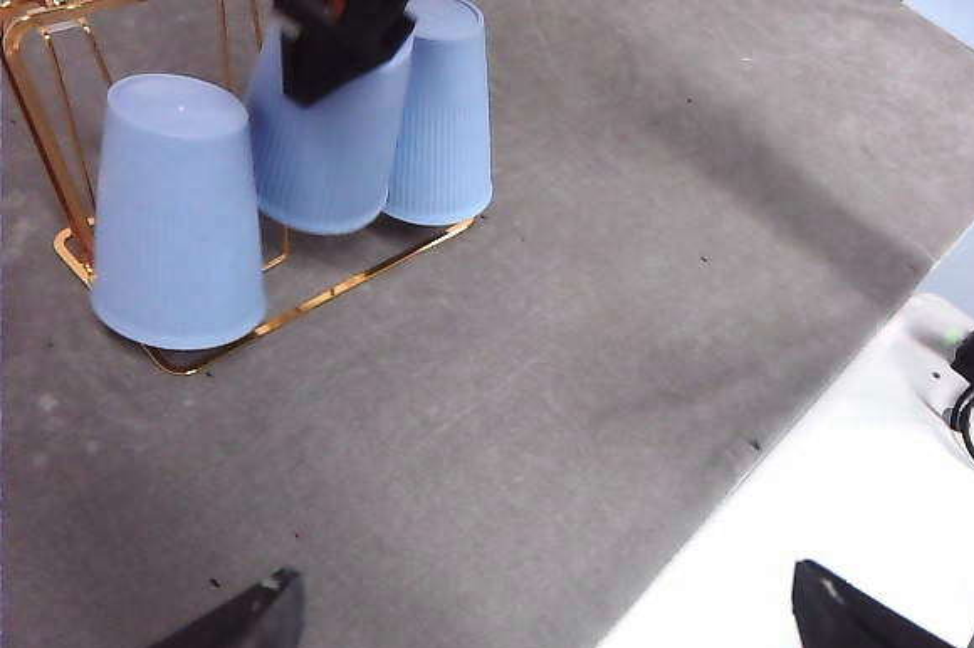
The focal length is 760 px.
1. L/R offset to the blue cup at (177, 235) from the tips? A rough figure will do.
Maybe 7 in to the left.
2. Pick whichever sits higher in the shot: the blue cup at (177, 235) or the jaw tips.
In the shot, the blue cup at (177, 235) appears higher than the jaw tips.
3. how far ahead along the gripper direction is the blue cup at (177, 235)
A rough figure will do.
About 9 in.
